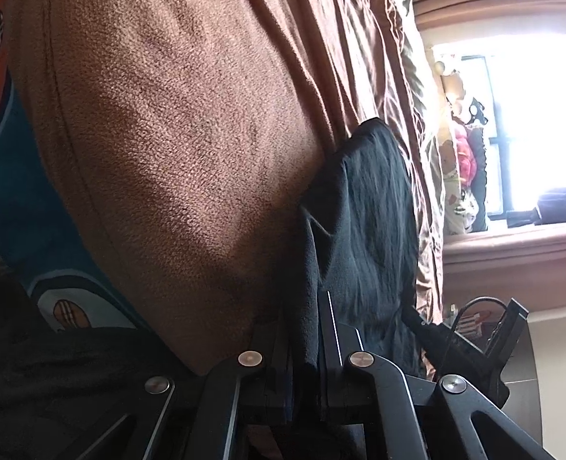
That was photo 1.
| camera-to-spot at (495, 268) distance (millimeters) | 1553 |
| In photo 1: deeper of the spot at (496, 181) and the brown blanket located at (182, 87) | spot at (496, 181) |
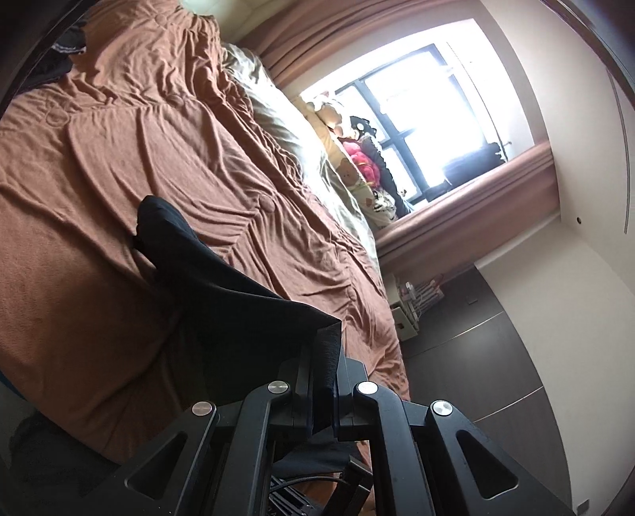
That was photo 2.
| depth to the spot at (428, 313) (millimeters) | 1894 |
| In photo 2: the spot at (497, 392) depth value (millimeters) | 1086 |
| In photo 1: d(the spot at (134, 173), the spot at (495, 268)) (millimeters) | 2035 |
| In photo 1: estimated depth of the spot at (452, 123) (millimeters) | 1473 |
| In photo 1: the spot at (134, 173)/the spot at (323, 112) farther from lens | spot at (323, 112) |
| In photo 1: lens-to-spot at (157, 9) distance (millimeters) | 83 |
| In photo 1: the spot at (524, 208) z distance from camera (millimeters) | 1985 |
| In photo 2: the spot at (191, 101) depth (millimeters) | 473 |
